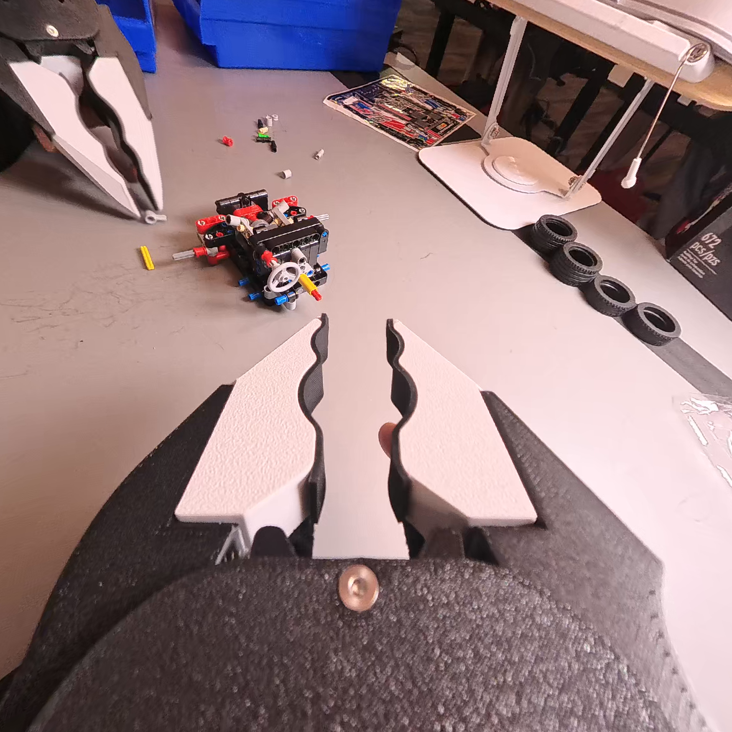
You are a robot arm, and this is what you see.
depth from camera for the point at (x=331, y=516)
Answer:
approximately 187 mm
Which object has the greater depth, the point at (x=414, y=77) or the point at (x=483, y=93)?
Answer:
the point at (x=483, y=93)
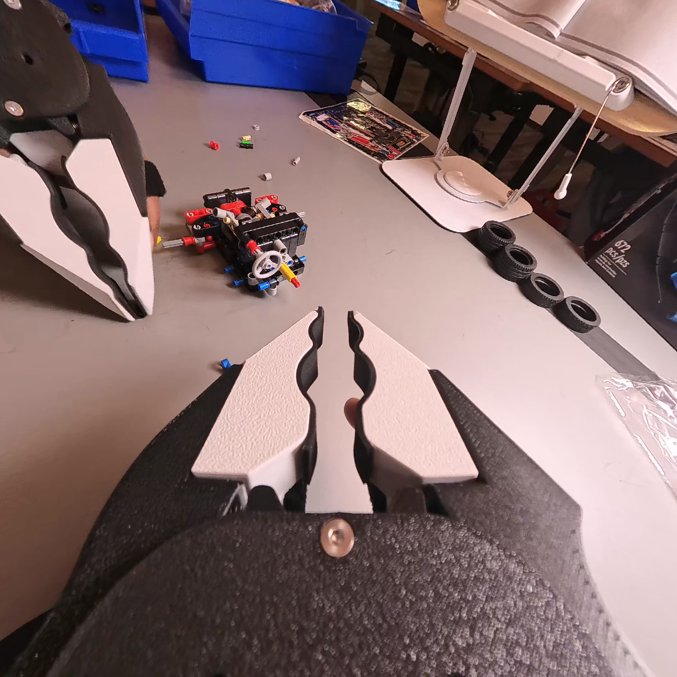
depth from camera for the point at (x=180, y=630)
Answer:
approximately 40 mm
Which object has the greater depth, the point at (x=513, y=263) or the point at (x=168, y=74)?
Answer:
the point at (x=168, y=74)
